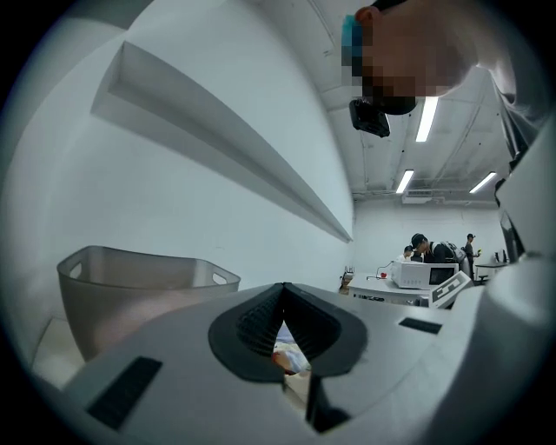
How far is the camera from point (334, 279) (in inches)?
93.86

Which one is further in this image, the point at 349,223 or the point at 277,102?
the point at 349,223

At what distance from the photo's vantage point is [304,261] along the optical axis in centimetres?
113.3

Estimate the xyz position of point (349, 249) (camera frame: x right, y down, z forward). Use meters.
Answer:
(2.286, 0.946, 3.969)

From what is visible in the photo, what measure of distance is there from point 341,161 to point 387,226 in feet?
9.864

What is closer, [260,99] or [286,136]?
[260,99]

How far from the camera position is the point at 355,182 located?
11.043 ft

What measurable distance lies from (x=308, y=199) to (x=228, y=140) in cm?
74.8

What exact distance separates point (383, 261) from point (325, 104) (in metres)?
4.391

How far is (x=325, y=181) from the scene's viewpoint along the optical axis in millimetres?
1146

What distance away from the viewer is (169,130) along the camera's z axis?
12.01 inches

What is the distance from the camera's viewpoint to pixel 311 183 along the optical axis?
33.34 inches

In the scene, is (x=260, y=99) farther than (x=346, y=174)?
No

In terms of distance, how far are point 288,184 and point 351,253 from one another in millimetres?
4167

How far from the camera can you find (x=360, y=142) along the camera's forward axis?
6.597 ft

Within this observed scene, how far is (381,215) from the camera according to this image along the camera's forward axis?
3.797 metres

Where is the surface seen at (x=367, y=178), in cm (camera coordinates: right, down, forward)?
(233.1, -111.8, 306.1)
